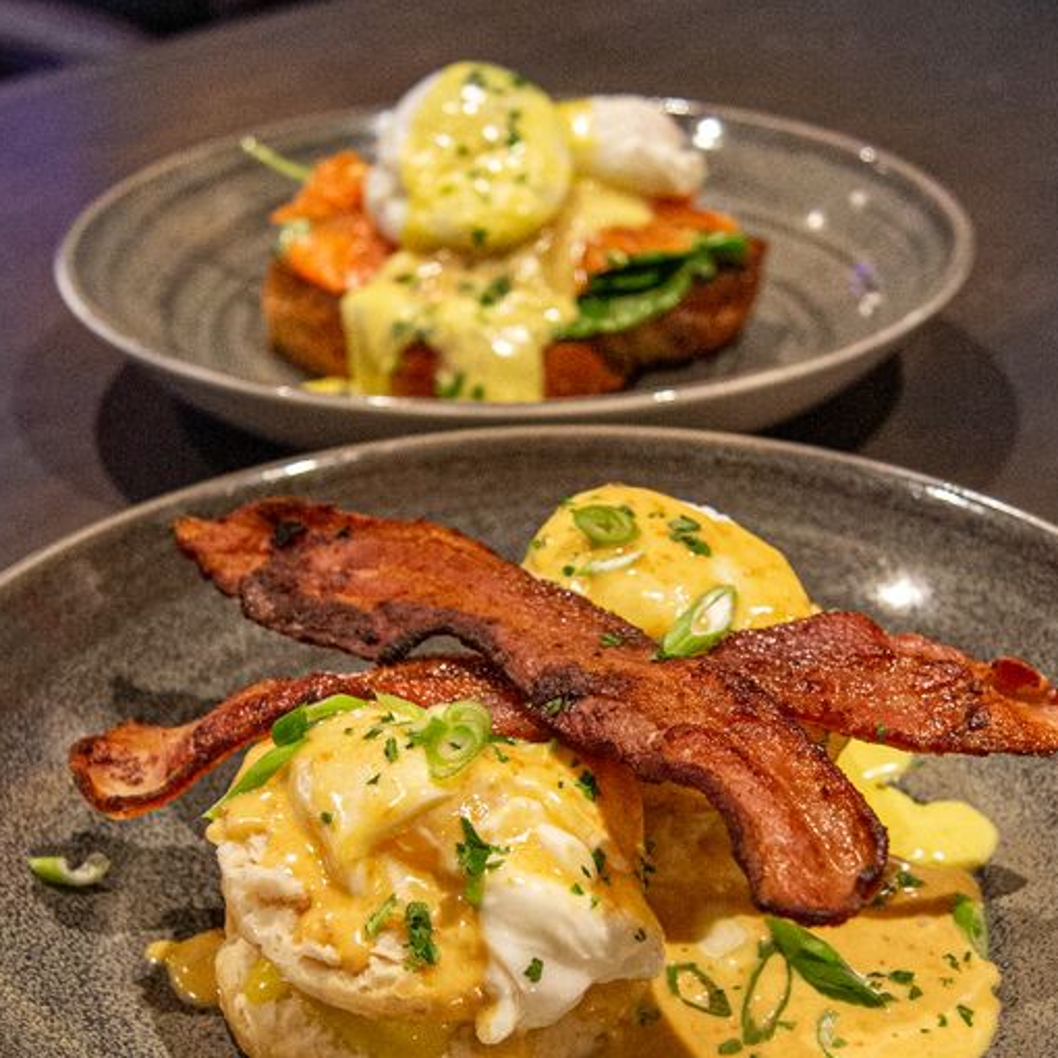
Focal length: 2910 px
camera to pixel x=1032, y=1023 distance pls
(Unit: cm) Answer: 56.2 cm
What is the depth value of the brown bread slice, in cm? Answer: 79.6 cm
Calculate the distance from the brown bread slice at x=561, y=366 to pixel x=1032, y=1023. (Unit: cm) Answer: 29.2 cm
Less than 33 cm from the camera: is that where pixel x=50, y=938 is? Reply YES or NO. Answer: NO
Between pixel x=332, y=768 and pixel x=992, y=316, how much farther out is the latter, in cm? Answer: 32.8 cm
So how far is pixel x=992, y=316 from pixel x=332, y=768, in cm? Answer: 39.1 cm
